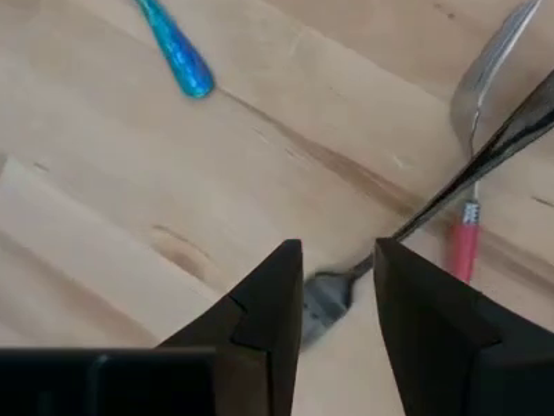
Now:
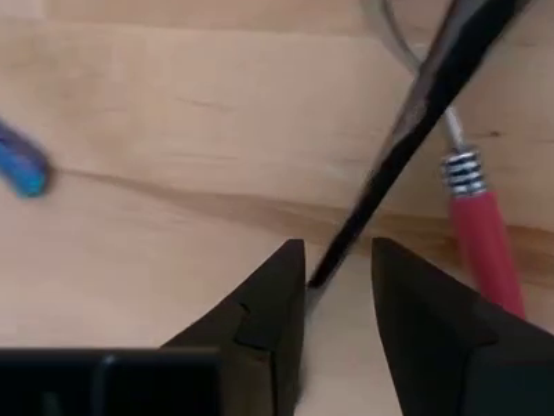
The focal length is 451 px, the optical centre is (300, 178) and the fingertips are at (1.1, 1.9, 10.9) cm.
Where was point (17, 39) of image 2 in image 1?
out of view
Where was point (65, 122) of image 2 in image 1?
[238, 62]
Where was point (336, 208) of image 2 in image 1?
[395, 184]
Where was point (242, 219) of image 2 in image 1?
[336, 169]
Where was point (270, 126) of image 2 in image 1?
[374, 125]
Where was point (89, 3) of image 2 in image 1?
[292, 3]
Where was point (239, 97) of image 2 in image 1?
[362, 101]
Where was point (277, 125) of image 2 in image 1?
[379, 126]
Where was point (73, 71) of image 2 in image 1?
[260, 36]
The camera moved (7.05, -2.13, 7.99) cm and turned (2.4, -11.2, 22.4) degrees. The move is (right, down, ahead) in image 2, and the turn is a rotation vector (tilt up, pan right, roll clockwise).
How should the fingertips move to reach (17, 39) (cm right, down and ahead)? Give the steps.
Match in image 1: out of view, so can't triangulate
Depth ≈ 14.5 cm
Right of the camera = (x - centre x) × depth / focal length = (17 - 300) × 14.5 / 451 = -9.1 cm
Down from the camera = (y - centre y) × depth / focal length = (39 - 178) × 14.5 / 451 = -4.5 cm
Offset = (right, down, depth) - fingertips = (-9.1, -4.5, 14.5) - (1.1, 1.9, 10.9) = (-10.2, -6.4, 3.6) cm
Would the fingertips close on that exact spot? no
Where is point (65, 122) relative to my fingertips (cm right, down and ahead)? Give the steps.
Match in image 1: (238, 62)
Lens distortion: small
With the camera's turn undone = (238, 62) rotated by (-2.4, 11.2, -22.4) degrees = (290, 98)
Shift in x = 290 - 65 = 225 px
Pixels from centre = 290 - 300 = -10 px
Depth = (focal length × move right - pixels from centre × move ahead) / shift = (451 × 7.05 - (-10) × 7.99) / 225 = (3179.55 - (-79.9)) / 225 = 3259.45 / 225 = 14.5 cm
Right of the camera = (x - centre x) × depth / focal length = (65 - 300) × 14.5 / 451 = -7.6 cm
Down from the camera = (y - centre y) × depth / focal length = (122 - 178) × 14.5 / 451 = -1.8 cm
Offset = (right, down, depth) - fingertips = (-7.6, -1.8, 14.5) - (1.1, 1.9, 10.9) = (-8.7, -3.7, 3.6) cm
Would the fingertips close on that exact spot? no
